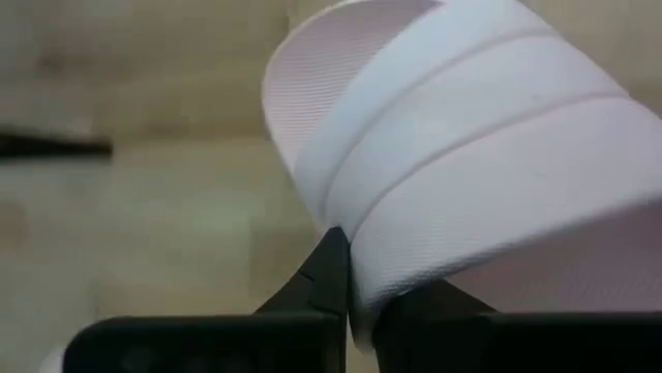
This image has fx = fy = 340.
Tell me how far into the scene the spot at (440,124) sits, measured from the camera. Answer in meters. -> Approx. 0.089 metres.
Estimate how far from the lens the spot at (74,21) is. Answer in meters. -> Approx. 0.233 metres.
How far away does the spot at (94,28) sit from the point where this was shot? Answer in meters. -> Approx. 0.225 metres.
What's the camera's distance to the spot at (623,247)? Answer in meters. -> Approx. 0.103 metres.
